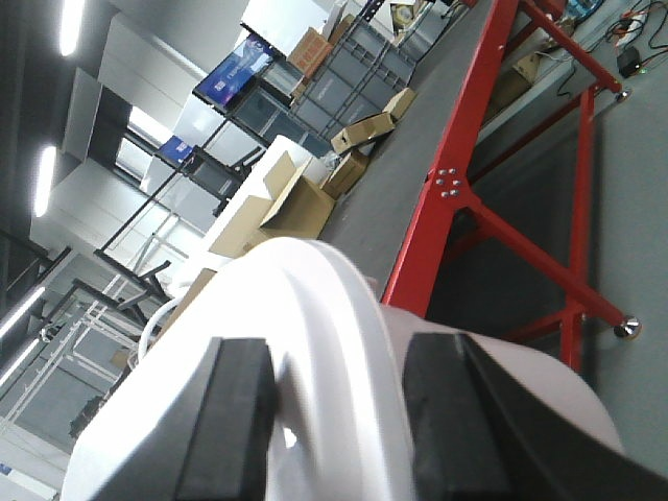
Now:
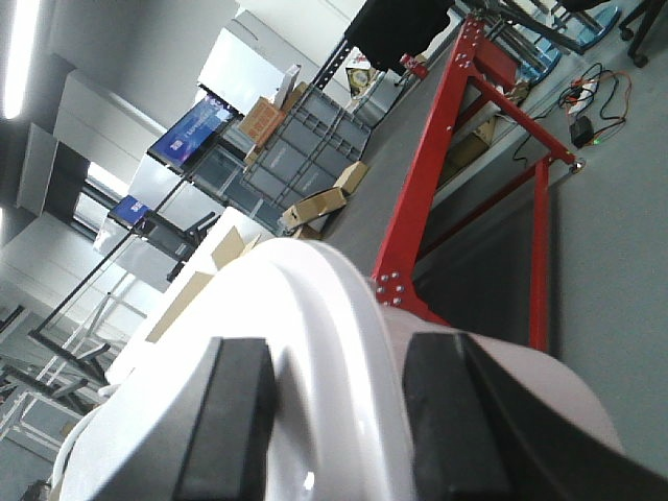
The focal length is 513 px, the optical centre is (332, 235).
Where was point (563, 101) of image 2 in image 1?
[610, 35]
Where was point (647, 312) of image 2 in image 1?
out of view
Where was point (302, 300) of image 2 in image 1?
moved
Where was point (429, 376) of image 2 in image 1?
on the gripper
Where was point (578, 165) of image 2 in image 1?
[624, 94]
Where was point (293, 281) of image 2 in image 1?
moved
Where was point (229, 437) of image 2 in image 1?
on the gripper
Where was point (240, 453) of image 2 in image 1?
on the gripper
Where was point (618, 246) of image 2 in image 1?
[660, 164]
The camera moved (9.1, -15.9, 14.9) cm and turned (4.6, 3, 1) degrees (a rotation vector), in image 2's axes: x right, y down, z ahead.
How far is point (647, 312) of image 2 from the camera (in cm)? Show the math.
Same point in image 1: out of view, so can't triangulate
Depth by eye ≈ 143.6 cm
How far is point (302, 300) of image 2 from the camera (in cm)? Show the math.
Same point in image 1: it moved, so can't triangulate
Depth by eye ≈ 13.6 cm
